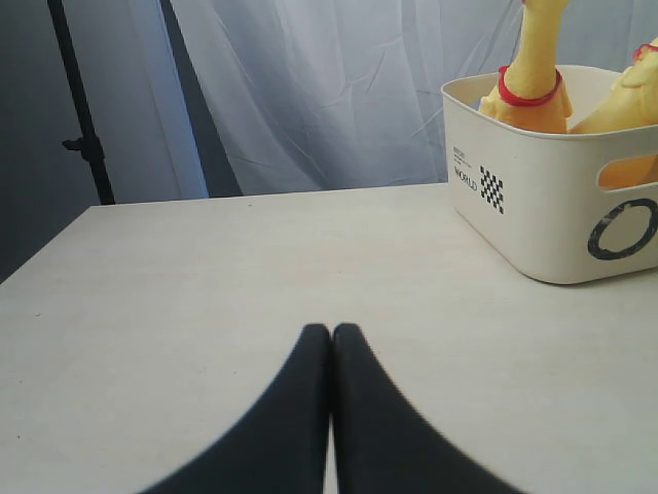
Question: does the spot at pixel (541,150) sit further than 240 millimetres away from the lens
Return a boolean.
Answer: True

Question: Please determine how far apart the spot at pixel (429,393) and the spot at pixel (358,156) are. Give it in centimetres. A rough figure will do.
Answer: 56

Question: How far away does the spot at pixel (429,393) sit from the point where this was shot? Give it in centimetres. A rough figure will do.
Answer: 36

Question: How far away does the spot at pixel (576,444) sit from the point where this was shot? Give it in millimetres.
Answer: 315

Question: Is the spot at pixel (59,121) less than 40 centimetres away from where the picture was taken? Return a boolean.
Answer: False

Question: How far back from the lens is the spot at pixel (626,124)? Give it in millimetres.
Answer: 442

